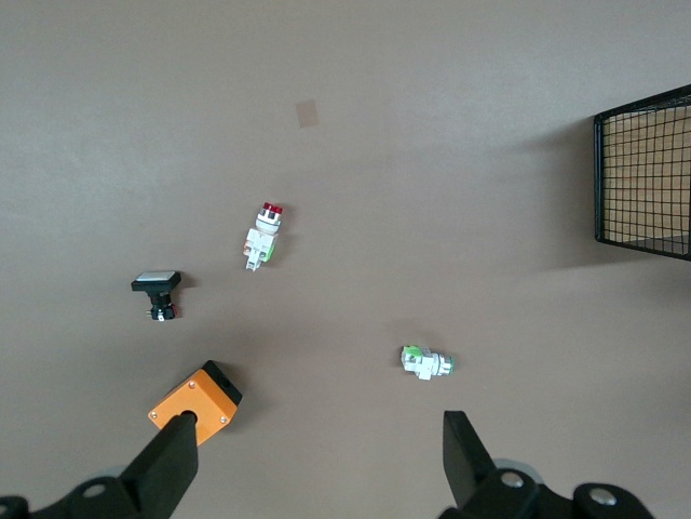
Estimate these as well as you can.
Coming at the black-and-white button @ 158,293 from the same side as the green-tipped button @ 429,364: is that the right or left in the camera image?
right
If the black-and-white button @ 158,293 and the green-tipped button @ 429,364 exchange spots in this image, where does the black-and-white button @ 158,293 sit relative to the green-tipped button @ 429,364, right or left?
right
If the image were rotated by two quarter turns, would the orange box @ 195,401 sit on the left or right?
right
